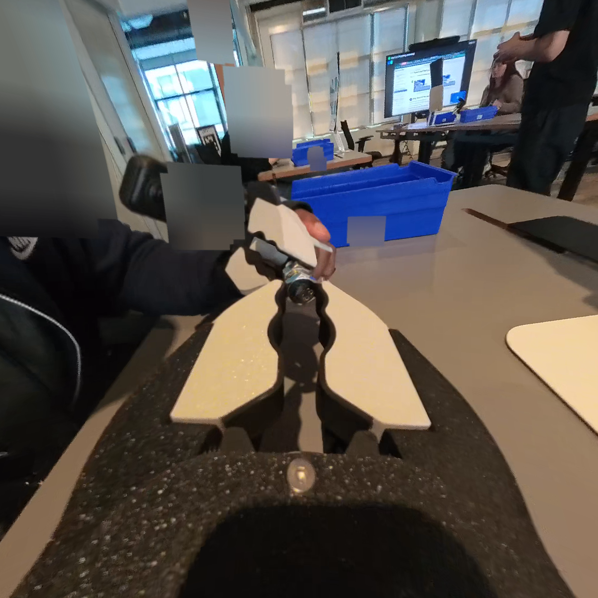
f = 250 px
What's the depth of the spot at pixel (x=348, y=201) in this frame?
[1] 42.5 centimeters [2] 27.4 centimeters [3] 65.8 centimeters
1
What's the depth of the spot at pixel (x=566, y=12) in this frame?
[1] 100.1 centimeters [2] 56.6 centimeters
1
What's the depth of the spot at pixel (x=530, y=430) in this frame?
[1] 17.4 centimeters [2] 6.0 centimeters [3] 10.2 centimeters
1
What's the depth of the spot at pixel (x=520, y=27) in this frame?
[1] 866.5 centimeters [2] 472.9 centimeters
2
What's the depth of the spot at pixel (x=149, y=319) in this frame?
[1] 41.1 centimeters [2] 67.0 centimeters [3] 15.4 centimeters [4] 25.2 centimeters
1
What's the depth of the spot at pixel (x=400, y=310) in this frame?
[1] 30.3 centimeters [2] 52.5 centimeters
1
